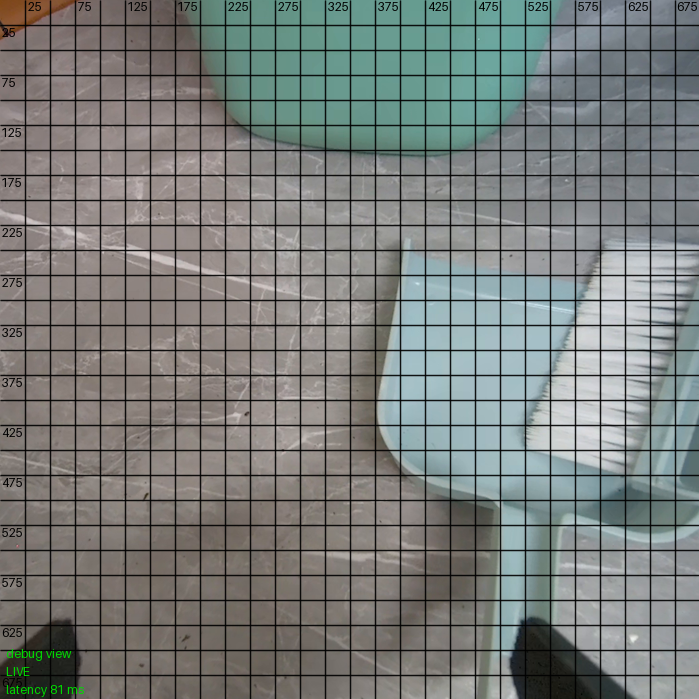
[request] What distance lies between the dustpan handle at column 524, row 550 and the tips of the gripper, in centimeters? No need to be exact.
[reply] Right now, the dustpan handle at column 524, row 550 is 11cm from the gripper tips.
